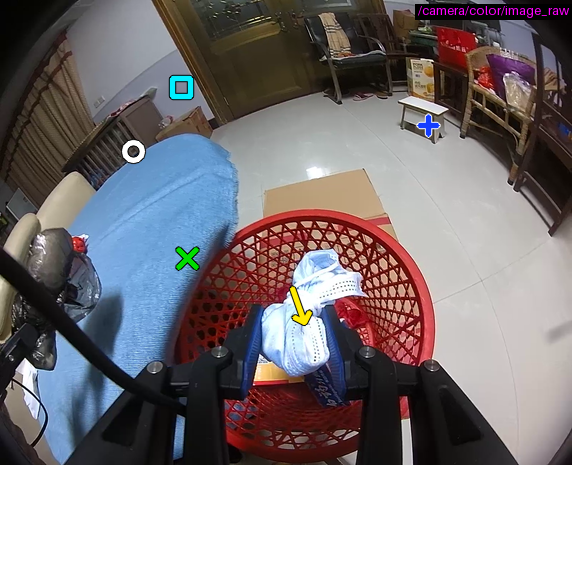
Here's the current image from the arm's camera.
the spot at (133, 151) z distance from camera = 153.7cm
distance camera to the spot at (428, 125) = 101.0cm
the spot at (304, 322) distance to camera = 10.1cm
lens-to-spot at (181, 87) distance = 165.6cm
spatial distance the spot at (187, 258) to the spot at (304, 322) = 13.1cm
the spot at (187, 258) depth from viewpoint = 18.3cm
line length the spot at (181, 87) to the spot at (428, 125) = 235.2cm
